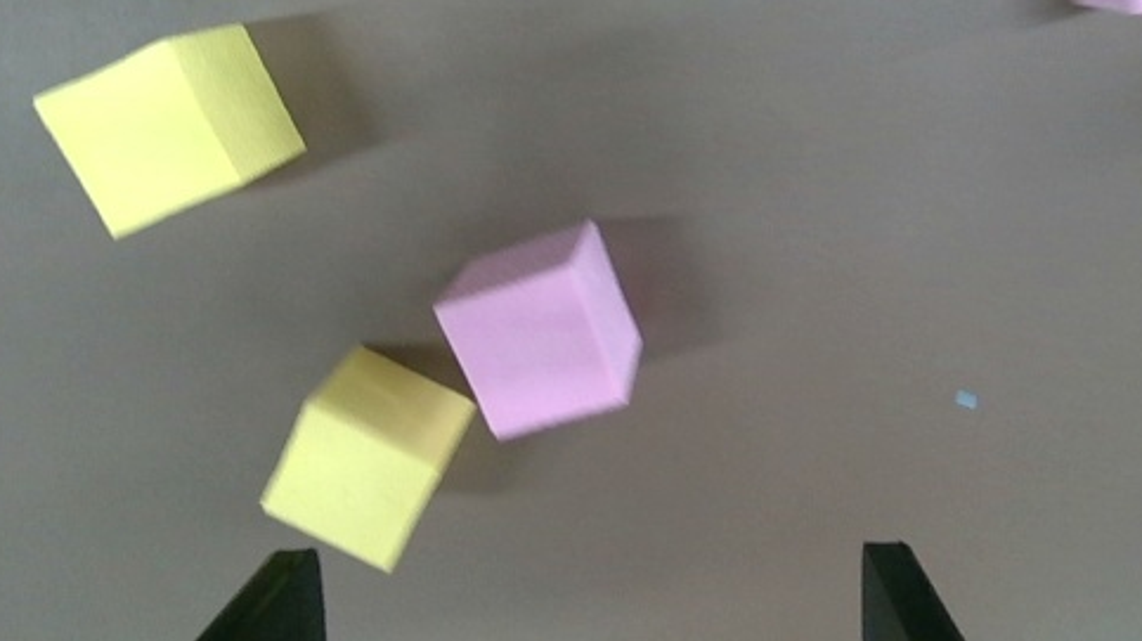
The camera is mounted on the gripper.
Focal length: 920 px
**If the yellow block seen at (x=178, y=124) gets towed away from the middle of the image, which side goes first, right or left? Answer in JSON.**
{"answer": "left"}

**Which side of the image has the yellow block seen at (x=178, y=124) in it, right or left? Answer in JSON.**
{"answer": "left"}

